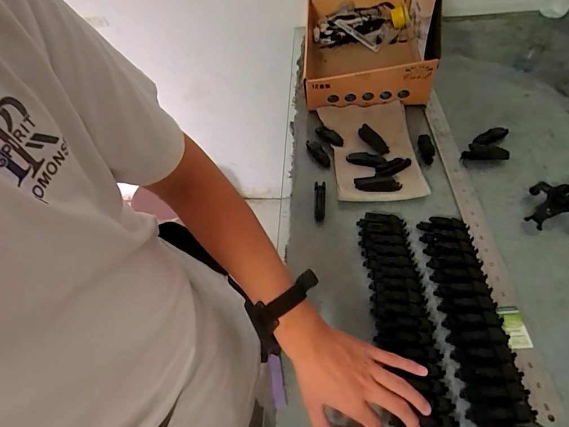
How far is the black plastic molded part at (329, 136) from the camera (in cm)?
76.5
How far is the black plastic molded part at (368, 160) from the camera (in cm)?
71.5
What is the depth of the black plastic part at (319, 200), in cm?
67.7
